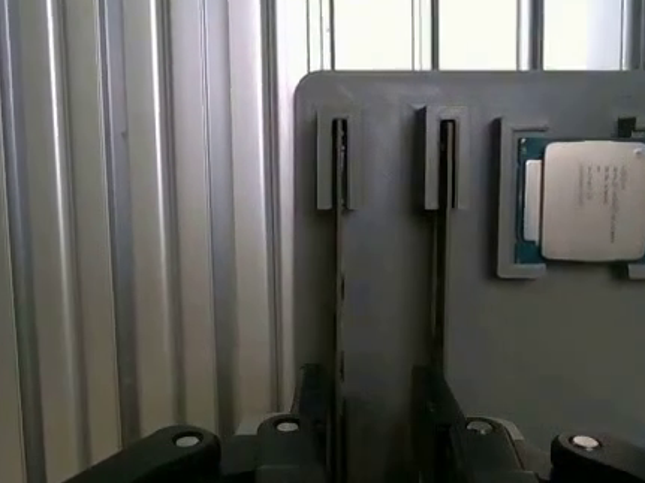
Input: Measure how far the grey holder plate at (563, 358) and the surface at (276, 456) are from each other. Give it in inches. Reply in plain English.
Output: Measured point to point, the grey holder plate at (563, 358) and the surface at (276, 456) are 6.4 inches apart.
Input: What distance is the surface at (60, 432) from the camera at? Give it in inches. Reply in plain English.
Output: The camera sees the surface at (60, 432) at a depth of 9.5 inches.
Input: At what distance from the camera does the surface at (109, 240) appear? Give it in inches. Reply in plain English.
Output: From the lens, the surface at (109, 240) is about 9.1 inches away.
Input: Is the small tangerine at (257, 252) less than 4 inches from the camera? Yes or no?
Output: There isn't a small tangerine in this view.
